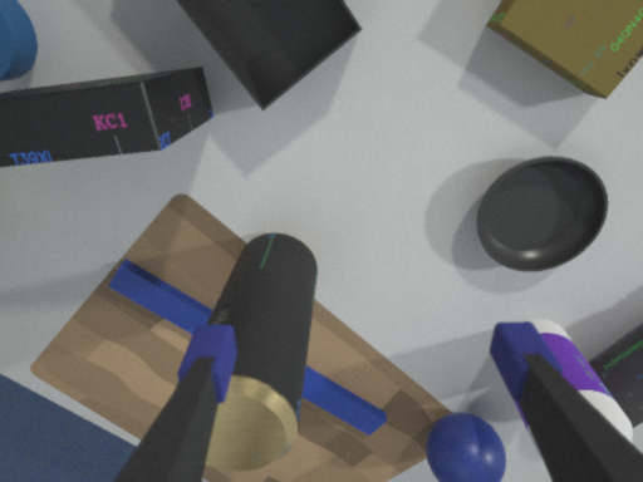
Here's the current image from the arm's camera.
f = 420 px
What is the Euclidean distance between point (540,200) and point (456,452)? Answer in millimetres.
180
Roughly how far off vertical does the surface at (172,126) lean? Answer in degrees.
0
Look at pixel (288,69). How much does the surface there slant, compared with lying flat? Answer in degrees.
0
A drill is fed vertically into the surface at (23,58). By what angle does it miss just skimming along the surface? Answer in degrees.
0
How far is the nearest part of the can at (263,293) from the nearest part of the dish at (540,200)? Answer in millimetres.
101
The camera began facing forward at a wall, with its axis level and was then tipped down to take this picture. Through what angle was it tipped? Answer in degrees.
64
